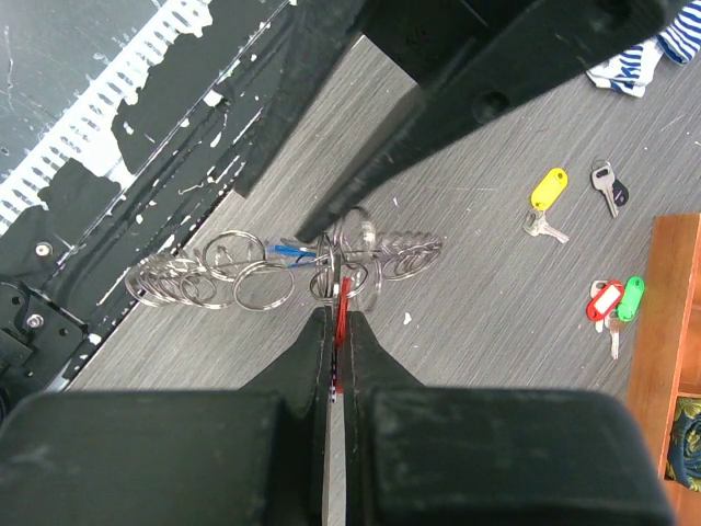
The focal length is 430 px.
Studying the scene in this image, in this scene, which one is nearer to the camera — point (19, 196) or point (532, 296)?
point (19, 196)

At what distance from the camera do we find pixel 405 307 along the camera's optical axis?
1.293 ft

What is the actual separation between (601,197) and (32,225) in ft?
1.681

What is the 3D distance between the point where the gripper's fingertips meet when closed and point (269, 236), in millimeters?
230

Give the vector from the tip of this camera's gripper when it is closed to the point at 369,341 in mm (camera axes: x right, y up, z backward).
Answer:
(9, -1, 37)

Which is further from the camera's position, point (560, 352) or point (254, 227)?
point (560, 352)

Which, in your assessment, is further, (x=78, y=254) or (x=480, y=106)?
(x=78, y=254)

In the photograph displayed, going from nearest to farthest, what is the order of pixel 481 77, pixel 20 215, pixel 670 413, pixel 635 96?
pixel 481 77
pixel 20 215
pixel 670 413
pixel 635 96

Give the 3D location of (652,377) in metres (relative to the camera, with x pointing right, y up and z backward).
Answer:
(0.305, -0.109, -0.423)

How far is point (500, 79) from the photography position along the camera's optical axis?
10.7 centimetres

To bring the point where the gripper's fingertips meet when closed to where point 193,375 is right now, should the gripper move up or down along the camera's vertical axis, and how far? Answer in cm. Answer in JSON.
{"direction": "down", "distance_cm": 7.2}

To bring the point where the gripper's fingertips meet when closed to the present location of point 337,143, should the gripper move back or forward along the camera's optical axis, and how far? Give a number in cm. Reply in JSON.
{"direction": "forward", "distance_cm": 22.5}

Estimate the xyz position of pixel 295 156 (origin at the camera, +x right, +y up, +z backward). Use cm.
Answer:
(-4.2, 9.5, -36.7)

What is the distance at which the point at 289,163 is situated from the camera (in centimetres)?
36.7

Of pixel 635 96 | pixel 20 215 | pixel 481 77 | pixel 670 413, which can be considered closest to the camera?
pixel 481 77

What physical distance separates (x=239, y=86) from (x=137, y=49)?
0.081 m

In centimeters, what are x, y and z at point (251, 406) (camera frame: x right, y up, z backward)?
(-0.9, -1.3, -4.1)

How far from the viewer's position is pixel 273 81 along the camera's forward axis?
0.361 meters

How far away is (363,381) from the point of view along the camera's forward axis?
0.085 m

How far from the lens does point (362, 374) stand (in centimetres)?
8.9

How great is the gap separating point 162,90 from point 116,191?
8.8 cm

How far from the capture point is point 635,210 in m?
0.440

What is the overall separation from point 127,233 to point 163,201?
3.9 centimetres

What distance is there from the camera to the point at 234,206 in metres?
0.359

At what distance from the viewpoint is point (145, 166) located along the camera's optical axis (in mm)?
342

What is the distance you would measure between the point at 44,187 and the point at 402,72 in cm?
30.9

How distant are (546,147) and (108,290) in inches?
16.32
